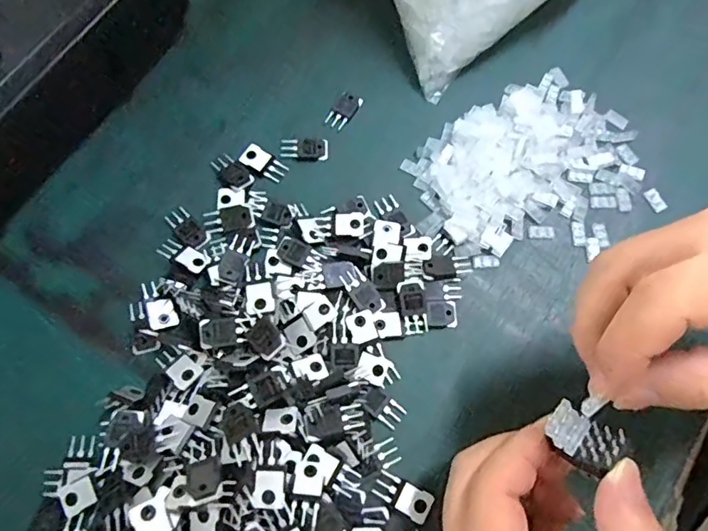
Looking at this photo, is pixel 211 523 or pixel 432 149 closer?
pixel 211 523

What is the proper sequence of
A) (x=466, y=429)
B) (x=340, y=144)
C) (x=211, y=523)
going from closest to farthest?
(x=211, y=523)
(x=466, y=429)
(x=340, y=144)

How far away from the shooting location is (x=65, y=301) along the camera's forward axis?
31.2 cm

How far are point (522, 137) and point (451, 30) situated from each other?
86 millimetres

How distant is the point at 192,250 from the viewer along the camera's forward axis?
1.040 ft

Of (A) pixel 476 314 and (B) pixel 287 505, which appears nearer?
(B) pixel 287 505

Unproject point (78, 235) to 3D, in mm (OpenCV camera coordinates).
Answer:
(-174, -19, 326)

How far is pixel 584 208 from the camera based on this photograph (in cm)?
33.5

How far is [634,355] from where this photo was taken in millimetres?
181

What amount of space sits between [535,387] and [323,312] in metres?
0.129

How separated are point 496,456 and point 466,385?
0.256 ft

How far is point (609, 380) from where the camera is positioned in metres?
0.189

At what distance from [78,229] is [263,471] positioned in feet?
0.640

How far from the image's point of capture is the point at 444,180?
331 millimetres

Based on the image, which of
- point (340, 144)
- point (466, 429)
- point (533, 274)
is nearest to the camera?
point (466, 429)

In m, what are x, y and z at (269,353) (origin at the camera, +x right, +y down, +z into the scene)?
(-0.045, 0.046, 0.272)

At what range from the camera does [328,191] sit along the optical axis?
0.338 meters

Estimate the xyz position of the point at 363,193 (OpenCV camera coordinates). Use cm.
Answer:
(0.6, -4.7, 33.8)

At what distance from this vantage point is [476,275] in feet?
1.045

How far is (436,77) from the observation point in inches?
14.30

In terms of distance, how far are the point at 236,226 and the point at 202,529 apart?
169 millimetres

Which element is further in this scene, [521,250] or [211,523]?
[521,250]

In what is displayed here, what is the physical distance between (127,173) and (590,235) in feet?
1.000
